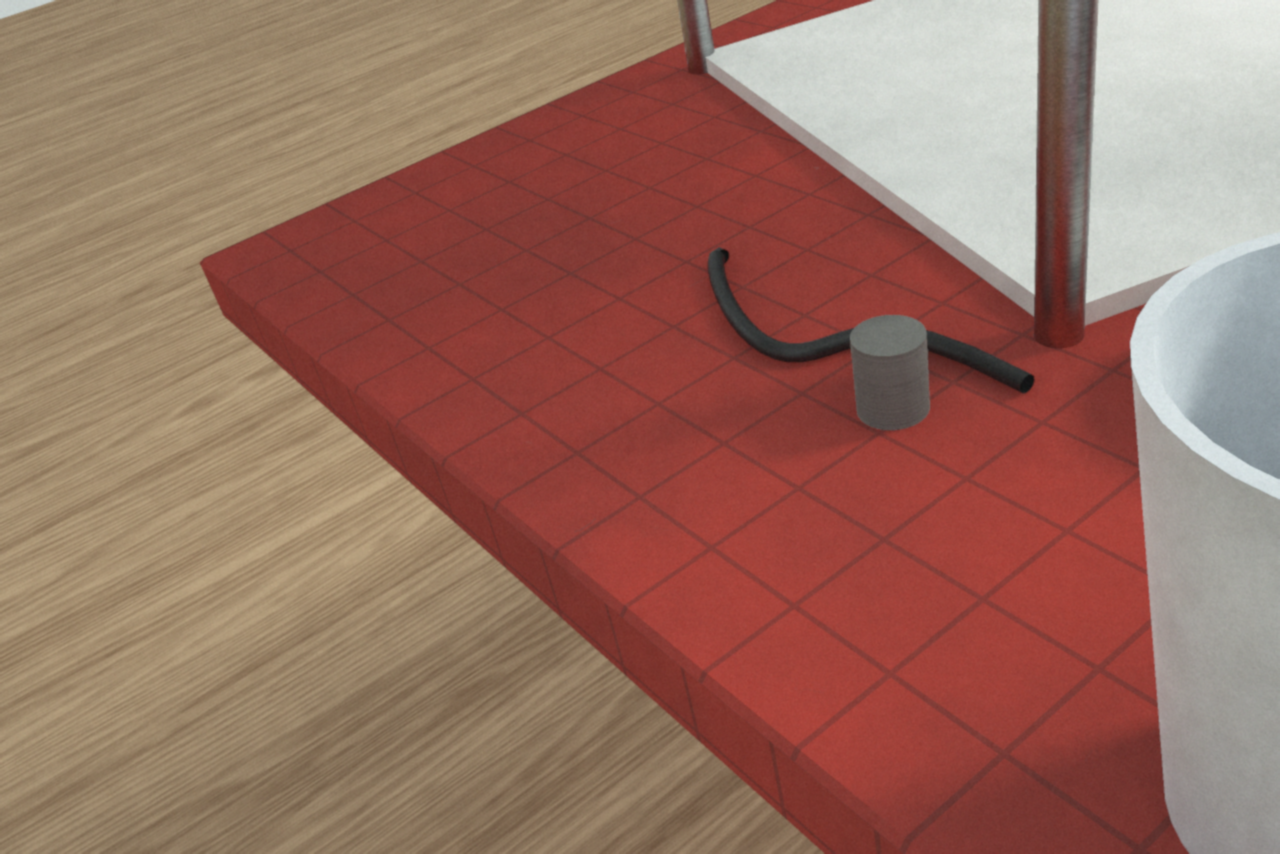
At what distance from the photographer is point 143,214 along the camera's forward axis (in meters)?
2.279

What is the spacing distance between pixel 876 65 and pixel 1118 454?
10.48 inches

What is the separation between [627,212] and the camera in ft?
1.487

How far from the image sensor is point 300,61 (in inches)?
114.23

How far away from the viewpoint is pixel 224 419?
5.302ft

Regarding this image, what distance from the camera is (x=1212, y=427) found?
0.193m

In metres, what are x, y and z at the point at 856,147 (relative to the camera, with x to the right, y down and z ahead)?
(0.081, -0.105, 0.445)

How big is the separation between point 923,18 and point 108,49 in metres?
3.349

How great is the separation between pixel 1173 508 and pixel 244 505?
1402 millimetres

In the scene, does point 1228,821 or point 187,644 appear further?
point 187,644

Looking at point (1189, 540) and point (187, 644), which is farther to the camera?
point (187, 644)

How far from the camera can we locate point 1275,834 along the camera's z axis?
18.1cm

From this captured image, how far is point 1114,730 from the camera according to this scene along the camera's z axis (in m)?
0.231

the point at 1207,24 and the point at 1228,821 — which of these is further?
the point at 1207,24

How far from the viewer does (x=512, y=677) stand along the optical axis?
3.731 ft

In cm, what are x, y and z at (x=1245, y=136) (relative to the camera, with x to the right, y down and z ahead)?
(20.2, -9.7, 39.6)

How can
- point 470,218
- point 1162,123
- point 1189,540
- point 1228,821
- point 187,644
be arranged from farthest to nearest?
point 187,644
point 470,218
point 1162,123
point 1228,821
point 1189,540

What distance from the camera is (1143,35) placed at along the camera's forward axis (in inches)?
18.86

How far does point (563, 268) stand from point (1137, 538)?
22.5 centimetres

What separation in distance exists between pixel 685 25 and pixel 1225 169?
25.5 cm

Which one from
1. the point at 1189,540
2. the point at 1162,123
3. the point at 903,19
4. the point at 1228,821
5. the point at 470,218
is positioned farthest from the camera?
the point at 903,19

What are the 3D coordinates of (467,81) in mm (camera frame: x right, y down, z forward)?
(-371, -743, 2554)

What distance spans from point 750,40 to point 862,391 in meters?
0.298
